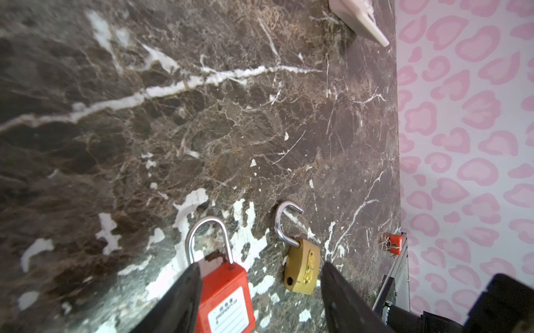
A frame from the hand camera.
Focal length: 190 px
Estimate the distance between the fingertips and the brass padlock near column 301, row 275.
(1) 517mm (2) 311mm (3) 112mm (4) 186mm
3

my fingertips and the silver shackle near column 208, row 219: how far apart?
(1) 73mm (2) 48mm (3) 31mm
2

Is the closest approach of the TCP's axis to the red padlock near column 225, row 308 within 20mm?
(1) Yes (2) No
2

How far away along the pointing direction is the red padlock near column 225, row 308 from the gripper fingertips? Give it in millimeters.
9mm

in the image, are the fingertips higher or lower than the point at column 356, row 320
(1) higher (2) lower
1

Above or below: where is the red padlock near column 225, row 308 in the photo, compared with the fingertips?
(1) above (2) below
2

